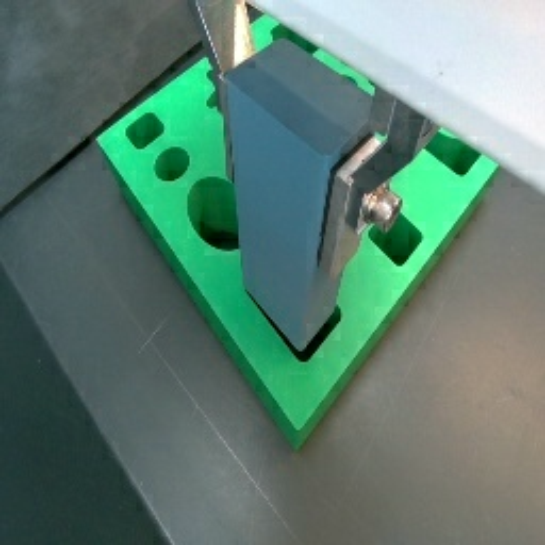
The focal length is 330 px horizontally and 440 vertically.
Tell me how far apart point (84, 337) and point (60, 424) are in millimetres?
67

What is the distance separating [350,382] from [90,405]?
181 mm

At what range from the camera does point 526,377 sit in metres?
0.22

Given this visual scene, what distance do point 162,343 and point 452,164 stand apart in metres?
0.25

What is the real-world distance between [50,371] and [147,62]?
257 millimetres

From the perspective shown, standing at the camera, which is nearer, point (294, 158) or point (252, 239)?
point (294, 158)

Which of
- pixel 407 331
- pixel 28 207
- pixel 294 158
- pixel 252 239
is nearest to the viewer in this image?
pixel 294 158

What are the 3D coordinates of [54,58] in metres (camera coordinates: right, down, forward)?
(-0.200, -0.154, 0.312)

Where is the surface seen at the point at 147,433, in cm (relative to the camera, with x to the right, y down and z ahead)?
(-7.9, 8.0, 22.2)

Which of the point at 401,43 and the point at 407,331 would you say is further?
the point at 407,331

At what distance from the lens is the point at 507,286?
0.25 m

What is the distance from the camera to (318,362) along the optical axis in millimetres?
185

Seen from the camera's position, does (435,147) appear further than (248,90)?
Yes

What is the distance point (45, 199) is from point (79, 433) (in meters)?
0.19

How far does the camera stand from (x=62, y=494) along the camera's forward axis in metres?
0.16

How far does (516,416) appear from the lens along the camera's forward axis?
0.705 feet

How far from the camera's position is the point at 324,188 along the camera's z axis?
0.367ft

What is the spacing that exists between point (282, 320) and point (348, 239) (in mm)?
63

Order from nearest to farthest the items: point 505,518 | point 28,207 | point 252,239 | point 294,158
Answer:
point 294,158, point 252,239, point 505,518, point 28,207

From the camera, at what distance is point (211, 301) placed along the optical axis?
203 mm

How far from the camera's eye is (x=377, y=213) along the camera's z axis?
10.9 cm

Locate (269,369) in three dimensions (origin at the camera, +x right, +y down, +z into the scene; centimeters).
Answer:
(0.2, 3.9, 18.5)

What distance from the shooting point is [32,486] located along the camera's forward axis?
154mm
